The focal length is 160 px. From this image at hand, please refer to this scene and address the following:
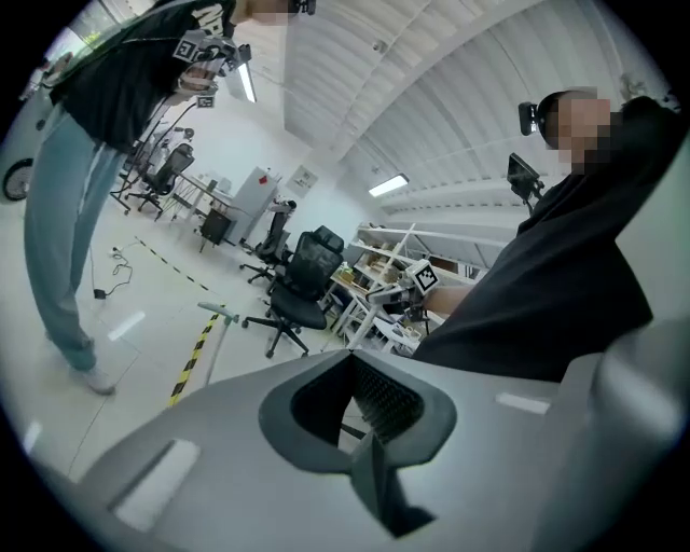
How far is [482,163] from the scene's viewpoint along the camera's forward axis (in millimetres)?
1454

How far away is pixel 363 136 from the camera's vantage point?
2332mm

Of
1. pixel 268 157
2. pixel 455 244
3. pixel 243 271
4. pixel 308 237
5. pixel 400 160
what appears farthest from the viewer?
pixel 268 157

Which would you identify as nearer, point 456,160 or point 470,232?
point 456,160

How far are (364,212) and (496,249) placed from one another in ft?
10.586

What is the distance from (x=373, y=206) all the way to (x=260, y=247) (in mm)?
3081

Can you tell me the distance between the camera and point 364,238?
3927 mm

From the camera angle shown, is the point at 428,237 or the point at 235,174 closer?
the point at 428,237

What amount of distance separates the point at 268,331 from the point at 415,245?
8.308 feet

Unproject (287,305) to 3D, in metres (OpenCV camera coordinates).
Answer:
(-0.460, 0.255, 1.202)

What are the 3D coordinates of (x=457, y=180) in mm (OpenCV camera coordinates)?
(1701, -1418, 2008)

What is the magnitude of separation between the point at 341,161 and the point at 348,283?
3.042 meters

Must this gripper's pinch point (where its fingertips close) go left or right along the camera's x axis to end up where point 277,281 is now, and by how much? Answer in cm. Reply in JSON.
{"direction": "left", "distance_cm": 68.1}

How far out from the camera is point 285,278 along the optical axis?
1.535 meters

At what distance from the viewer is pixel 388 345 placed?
101.4cm

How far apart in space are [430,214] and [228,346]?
147.29 inches

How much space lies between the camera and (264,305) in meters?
1.778

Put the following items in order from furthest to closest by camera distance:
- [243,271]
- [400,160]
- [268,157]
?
[268,157] → [400,160] → [243,271]

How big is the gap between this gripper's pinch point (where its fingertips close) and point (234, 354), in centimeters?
127.6

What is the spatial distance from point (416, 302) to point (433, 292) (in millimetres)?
61

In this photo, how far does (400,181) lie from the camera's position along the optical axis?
2.361 metres

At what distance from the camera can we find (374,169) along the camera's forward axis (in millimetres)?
2582

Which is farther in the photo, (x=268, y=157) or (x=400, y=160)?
(x=268, y=157)

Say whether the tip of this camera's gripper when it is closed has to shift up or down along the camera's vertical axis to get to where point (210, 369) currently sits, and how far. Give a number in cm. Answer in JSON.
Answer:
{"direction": "down", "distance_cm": 28.2}

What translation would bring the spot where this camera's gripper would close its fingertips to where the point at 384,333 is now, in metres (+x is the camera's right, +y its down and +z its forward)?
(0.235, 0.340, 0.886)

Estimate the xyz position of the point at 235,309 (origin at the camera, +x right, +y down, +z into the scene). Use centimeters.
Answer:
(-107.0, 35.9, 136.8)

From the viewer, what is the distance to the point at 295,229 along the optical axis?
3419 mm
